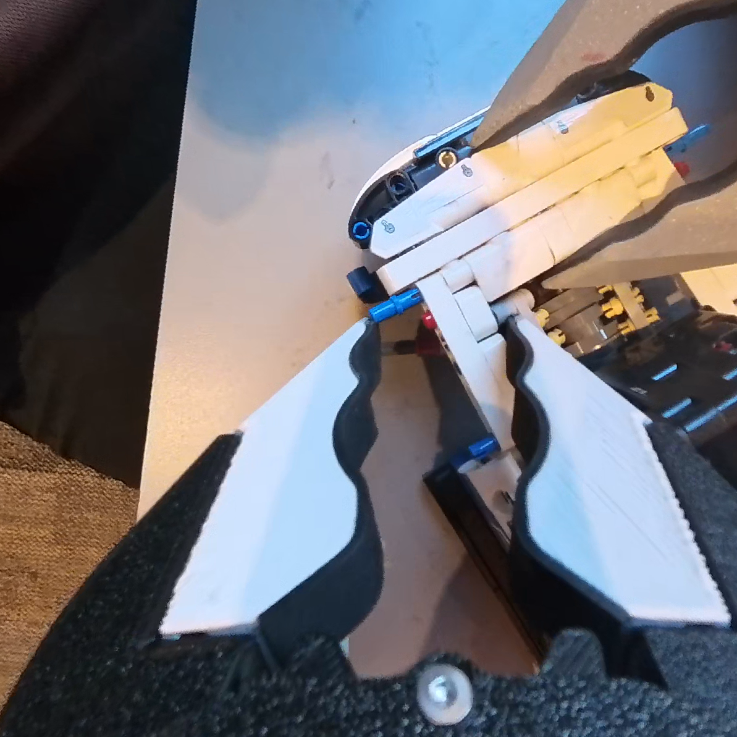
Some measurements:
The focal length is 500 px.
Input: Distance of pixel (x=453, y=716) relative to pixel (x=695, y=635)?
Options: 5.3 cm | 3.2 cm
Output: 3.2 cm
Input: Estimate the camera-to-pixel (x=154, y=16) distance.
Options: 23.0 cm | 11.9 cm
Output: 23.0 cm
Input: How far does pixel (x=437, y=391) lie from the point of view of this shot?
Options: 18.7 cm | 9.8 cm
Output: 18.7 cm
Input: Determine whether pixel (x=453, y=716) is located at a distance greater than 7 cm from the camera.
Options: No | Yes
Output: No
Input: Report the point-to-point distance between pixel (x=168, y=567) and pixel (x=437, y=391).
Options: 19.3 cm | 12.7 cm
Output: 12.7 cm
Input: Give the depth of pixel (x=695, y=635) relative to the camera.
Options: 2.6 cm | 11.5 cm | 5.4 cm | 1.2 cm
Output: 5.4 cm
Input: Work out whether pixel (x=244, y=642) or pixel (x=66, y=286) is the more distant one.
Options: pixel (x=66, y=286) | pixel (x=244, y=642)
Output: pixel (x=66, y=286)
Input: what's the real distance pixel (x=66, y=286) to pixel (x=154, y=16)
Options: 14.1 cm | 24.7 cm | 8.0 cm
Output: 14.1 cm
